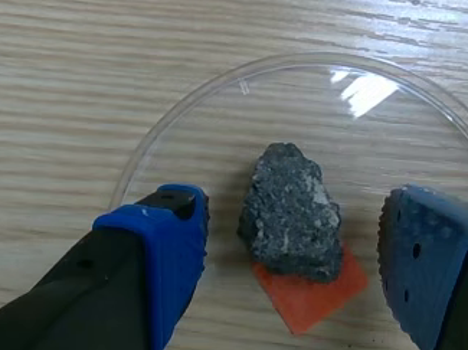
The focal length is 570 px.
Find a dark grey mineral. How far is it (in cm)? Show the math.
Position in the image: (288, 221)
Opposite edges: (283, 274), (307, 159)
Size in the image = sqrt((307 - 283)^2 + (274 - 159)^2) = 117 px
Real size ≈ 2.4 cm
Distance = focal length * real size / size in the image = 570 * 2.4 / 117 = 11.7 cm
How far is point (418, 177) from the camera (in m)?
0.132
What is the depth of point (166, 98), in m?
0.129
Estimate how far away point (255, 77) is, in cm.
13.0
